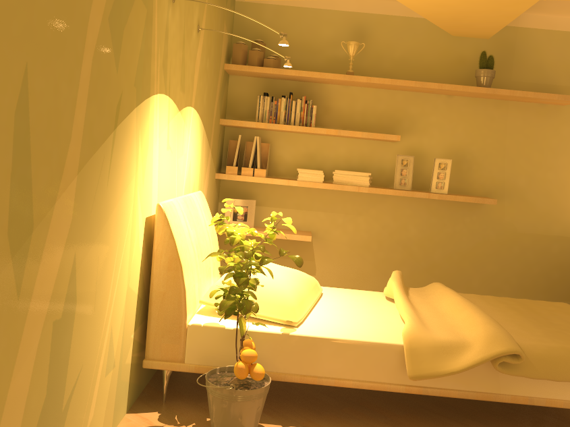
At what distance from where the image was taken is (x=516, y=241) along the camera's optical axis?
4690mm

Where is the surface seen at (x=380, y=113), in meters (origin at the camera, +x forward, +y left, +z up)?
(4.64, -0.75, 0.78)

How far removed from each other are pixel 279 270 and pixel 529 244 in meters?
2.51

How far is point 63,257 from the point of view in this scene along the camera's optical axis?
66.8 inches

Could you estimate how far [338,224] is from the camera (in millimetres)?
4726

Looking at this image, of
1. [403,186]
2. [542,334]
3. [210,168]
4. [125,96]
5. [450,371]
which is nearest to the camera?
[125,96]

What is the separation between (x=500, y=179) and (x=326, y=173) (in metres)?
1.36

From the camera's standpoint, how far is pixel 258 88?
4.65 meters

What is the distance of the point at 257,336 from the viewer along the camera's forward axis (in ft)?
8.49

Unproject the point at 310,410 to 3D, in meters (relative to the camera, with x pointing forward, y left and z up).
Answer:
(2.74, -0.12, -0.90)

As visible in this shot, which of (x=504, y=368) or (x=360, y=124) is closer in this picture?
(x=504, y=368)

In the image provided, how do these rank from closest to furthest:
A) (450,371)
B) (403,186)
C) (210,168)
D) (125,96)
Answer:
(125,96), (450,371), (210,168), (403,186)

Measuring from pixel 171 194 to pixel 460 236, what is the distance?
2.59 m

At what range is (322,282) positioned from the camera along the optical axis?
4771 mm

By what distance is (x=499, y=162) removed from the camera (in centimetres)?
464

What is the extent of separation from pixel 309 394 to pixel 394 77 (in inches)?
105

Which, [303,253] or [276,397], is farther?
[303,253]

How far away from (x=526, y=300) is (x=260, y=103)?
7.49 ft

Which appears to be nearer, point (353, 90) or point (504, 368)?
point (504, 368)

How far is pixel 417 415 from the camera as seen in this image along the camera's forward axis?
110 inches

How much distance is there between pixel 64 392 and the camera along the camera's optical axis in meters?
1.81

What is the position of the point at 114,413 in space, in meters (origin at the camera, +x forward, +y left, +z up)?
(2.37, 0.67, -0.78)

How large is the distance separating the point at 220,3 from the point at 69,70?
254cm
